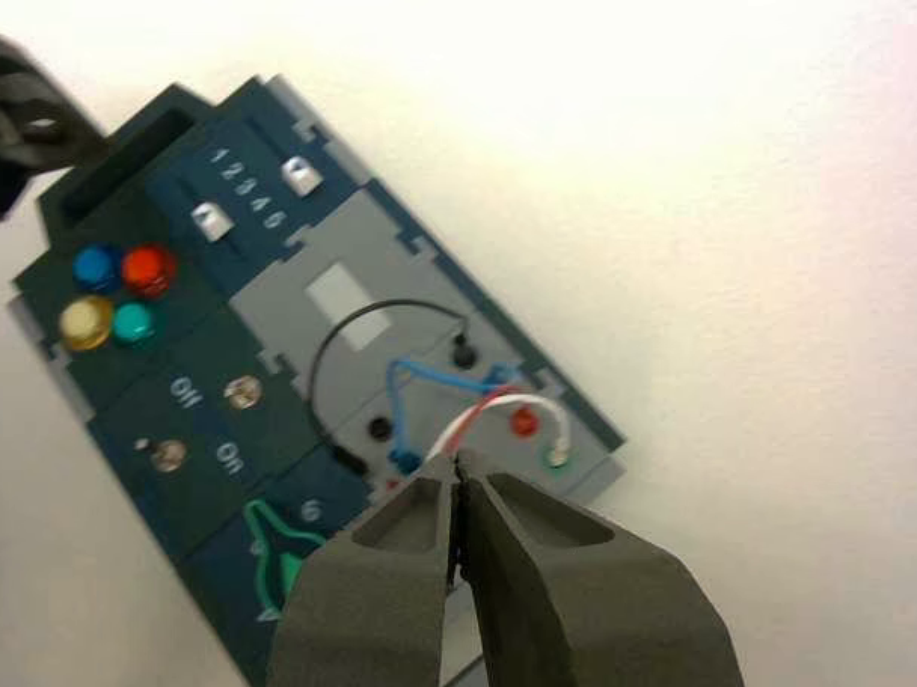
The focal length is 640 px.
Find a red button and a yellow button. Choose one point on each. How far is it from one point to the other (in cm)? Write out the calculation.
Red button: pixel (148, 262), depth ≈ 36.9 cm
Yellow button: pixel (86, 315), depth ≈ 36.8 cm
Gap across the image ≈ 4.7 cm
Depth gap = 36.9 − 36.8 = 0.1 cm
Total distance = √(gap across the image² + depth gap²) = √(4.7² + 0.1²) = 4.7 cm
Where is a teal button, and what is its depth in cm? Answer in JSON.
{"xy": [131, 323], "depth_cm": 36.1}
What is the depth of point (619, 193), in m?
0.428
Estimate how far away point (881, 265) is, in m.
0.389
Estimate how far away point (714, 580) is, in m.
0.366
